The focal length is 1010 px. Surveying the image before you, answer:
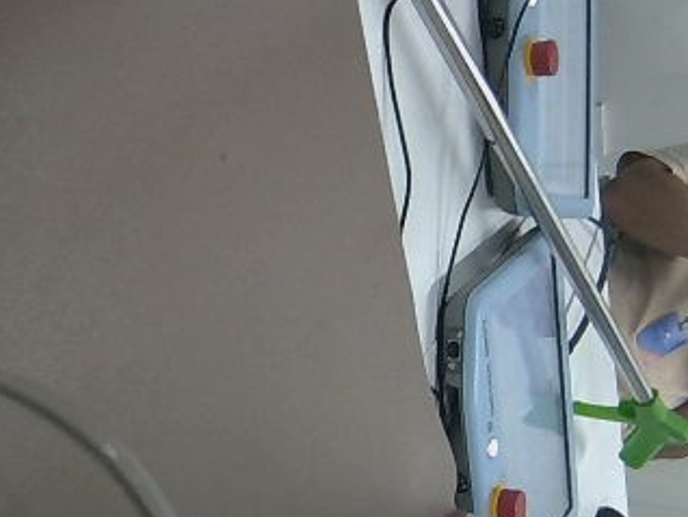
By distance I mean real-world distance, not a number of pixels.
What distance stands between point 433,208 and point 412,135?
0.205 ft

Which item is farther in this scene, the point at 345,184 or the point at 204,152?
the point at 345,184

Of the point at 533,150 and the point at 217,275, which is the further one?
the point at 533,150

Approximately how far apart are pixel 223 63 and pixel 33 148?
0.096m

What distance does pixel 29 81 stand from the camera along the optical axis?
257mm

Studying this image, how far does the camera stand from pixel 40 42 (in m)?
0.260

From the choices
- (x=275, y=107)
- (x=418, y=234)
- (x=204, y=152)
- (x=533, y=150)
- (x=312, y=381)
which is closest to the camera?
(x=204, y=152)

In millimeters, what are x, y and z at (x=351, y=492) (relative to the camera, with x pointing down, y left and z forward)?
(99, -3, 429)

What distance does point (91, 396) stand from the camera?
0.281 metres

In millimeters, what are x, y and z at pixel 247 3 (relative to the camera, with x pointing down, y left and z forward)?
(-88, 33, 350)

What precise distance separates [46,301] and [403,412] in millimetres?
243

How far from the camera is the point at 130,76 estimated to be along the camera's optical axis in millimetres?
294

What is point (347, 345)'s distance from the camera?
42.2 cm

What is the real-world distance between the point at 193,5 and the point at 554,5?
0.637m

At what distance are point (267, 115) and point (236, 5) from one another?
0.041m

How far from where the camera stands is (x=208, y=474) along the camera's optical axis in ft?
1.097

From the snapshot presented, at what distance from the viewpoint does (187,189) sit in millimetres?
320

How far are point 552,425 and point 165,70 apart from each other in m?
0.709

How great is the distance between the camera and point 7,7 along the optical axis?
250 millimetres

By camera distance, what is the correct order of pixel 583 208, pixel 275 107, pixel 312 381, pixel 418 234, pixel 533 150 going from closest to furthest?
1. pixel 275 107
2. pixel 312 381
3. pixel 418 234
4. pixel 533 150
5. pixel 583 208

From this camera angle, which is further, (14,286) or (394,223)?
(394,223)

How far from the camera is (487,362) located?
0.793 meters

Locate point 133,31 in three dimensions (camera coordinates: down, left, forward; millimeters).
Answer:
(-67, 62, 294)
